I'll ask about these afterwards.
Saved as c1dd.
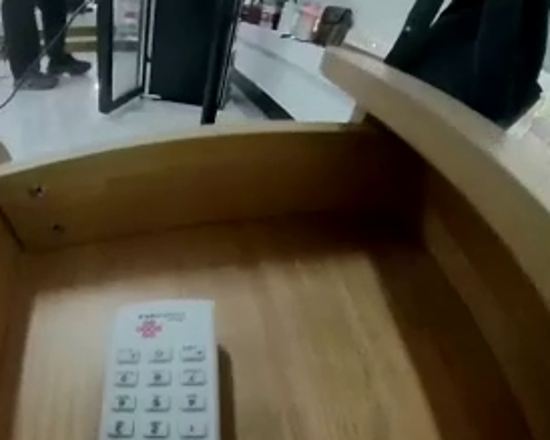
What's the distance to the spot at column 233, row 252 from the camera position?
20.0 centimetres
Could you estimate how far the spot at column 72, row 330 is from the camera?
13.3 centimetres
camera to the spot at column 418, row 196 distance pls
24.4 centimetres
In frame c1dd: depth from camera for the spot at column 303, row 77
135.1 centimetres
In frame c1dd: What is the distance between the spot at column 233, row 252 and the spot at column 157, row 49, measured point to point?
150.8 centimetres
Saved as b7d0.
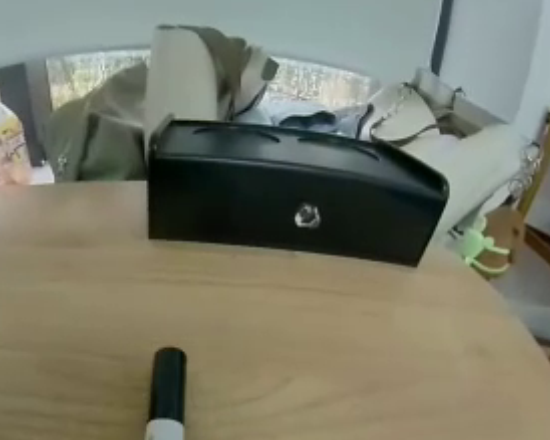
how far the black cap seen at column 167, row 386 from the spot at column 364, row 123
60.9 centimetres
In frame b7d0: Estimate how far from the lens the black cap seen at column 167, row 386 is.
10.6 centimetres
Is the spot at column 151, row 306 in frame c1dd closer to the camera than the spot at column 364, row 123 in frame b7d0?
yes
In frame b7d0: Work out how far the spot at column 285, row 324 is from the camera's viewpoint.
19.2 centimetres
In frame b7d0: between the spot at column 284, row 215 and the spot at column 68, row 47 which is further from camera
the spot at column 68, row 47
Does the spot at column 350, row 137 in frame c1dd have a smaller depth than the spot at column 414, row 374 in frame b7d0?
no
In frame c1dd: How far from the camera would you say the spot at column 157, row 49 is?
136.4 centimetres
